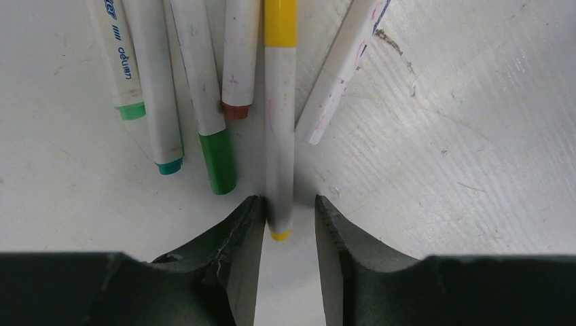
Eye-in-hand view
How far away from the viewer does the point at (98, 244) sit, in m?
The point at (98, 244) sits about 0.17 m away.

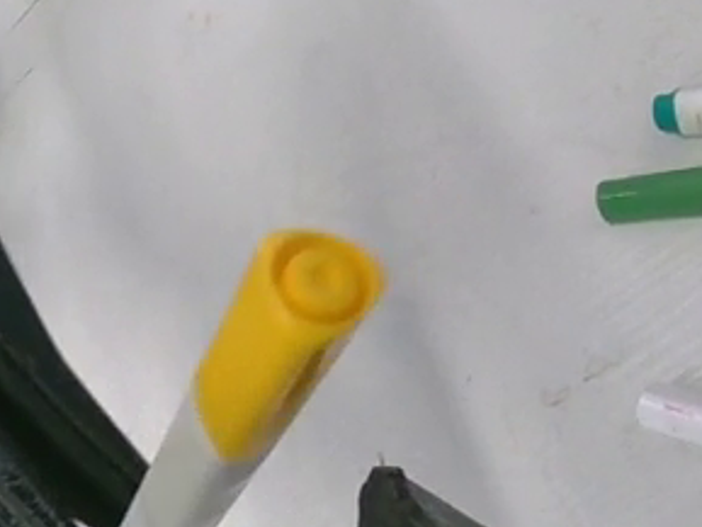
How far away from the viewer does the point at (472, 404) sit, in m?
The point at (472, 404) sits about 0.31 m away.

